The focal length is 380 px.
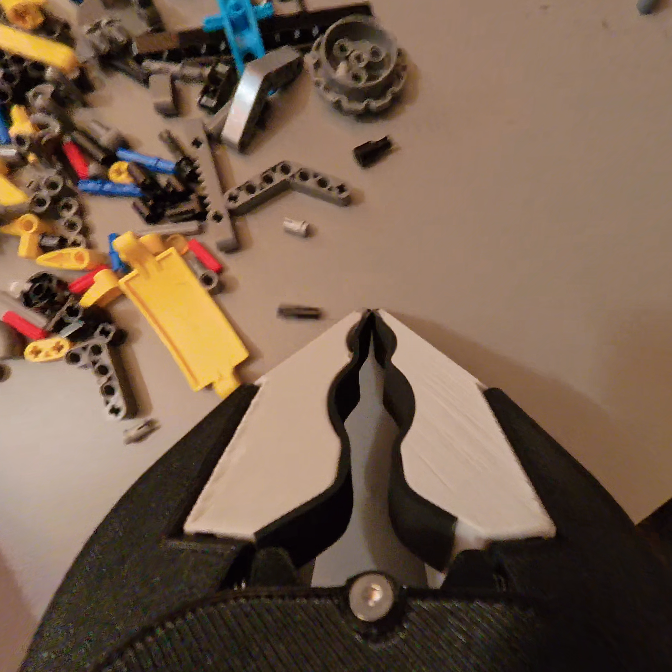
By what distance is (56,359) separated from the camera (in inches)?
6.29

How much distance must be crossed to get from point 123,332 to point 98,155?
0.07m

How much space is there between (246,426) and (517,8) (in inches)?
8.60

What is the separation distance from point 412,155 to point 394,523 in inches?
5.90

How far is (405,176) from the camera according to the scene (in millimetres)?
167

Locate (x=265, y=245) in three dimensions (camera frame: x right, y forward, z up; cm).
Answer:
(-2.8, 16.6, 3.7)

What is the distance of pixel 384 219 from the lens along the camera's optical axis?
0.540 ft

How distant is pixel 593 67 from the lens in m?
0.17

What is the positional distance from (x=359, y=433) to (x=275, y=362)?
0.04 m

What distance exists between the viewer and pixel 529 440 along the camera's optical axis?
7.6 centimetres

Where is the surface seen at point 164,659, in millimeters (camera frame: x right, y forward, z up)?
(-20, 47, -39)

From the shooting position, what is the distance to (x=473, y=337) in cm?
15.4

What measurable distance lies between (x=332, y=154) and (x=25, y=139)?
115mm

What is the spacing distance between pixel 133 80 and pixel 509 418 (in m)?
0.20

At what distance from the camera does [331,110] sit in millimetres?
173

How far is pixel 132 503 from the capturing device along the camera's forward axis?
0.07 metres

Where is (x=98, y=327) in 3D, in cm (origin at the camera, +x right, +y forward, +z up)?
(-8.7, 15.6, 0.3)

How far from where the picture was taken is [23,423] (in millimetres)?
159
